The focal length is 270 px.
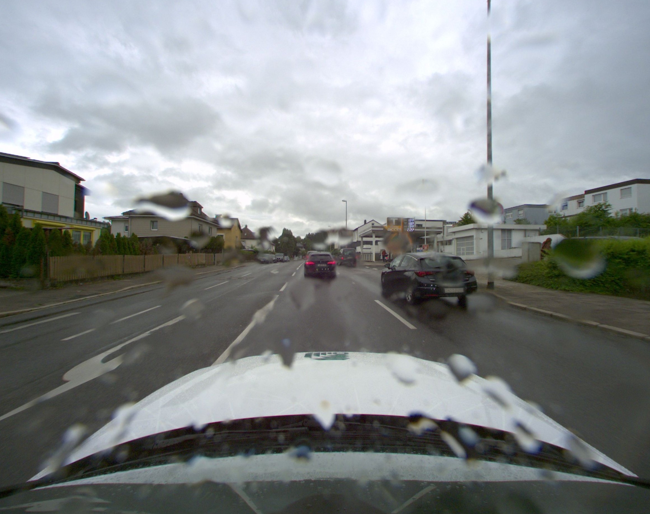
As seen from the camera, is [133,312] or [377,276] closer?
[133,312]

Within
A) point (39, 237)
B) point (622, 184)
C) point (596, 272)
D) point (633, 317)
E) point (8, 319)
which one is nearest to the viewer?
point (633, 317)

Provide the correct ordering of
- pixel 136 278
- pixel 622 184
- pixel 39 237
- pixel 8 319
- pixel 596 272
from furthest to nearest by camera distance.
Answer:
pixel 622 184
pixel 136 278
pixel 39 237
pixel 596 272
pixel 8 319

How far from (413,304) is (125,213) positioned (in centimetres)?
4012

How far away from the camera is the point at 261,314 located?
667 centimetres

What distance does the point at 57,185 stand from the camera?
67.0 ft

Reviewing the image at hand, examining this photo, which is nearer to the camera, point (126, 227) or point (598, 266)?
point (598, 266)

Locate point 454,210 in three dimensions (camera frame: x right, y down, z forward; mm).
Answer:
(4541, -1617, 9540)

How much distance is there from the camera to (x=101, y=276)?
41.7ft

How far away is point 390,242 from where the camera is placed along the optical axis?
191 ft

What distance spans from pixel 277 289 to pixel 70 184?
2262 centimetres

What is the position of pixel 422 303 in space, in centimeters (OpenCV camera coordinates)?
(248, 116, 695)

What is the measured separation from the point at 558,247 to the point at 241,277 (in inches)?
595

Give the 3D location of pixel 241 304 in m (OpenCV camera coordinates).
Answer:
(-2.46, 1.38, 7.93)

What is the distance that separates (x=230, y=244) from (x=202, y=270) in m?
36.2

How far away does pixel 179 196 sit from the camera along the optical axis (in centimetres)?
4118

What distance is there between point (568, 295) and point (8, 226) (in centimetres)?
2022

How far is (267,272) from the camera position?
66.5ft

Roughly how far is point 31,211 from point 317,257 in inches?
697

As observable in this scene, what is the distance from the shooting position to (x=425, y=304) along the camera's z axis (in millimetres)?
6819

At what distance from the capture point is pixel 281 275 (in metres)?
17.5

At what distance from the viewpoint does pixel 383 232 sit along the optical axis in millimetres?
42933

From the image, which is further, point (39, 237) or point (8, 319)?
point (39, 237)
